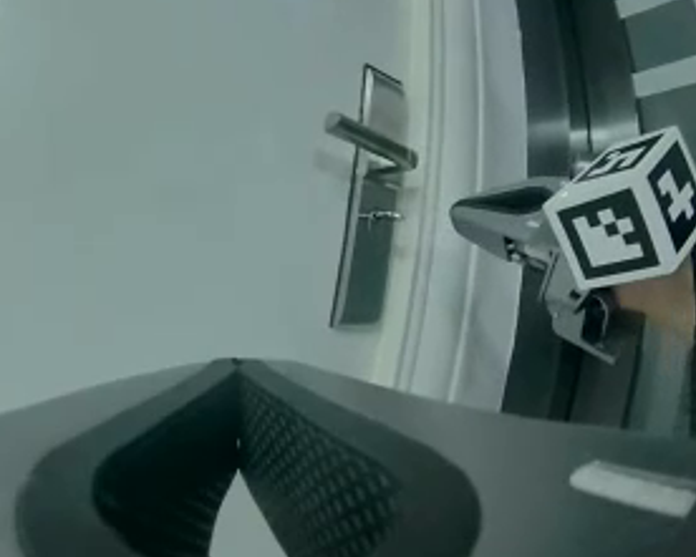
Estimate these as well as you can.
Question: What depth does the camera see the point at (x=392, y=197) at, in inches? A rough figure will do.
Answer: 19 in

Question: What's the distance to the point at (x=192, y=225) from the camera position, in inches? A rough figure will do.
Answer: 13 in

Question: Is the point at (x=112, y=439) nearer to the camera than the point at (x=573, y=248), or the other way round?
Answer: The point at (x=112, y=439)

Question: How far from the camera would you say the point at (x=460, y=51) is, in inches? A rough figure will do.
Answer: 20 in

Question: depth from camera for the point at (x=419, y=260)
In inches, please. A rough figure will do.
Answer: 20 in

Question: The point at (x=321, y=349) — depth, in inches? A rough figure will do.
Answer: 18 in

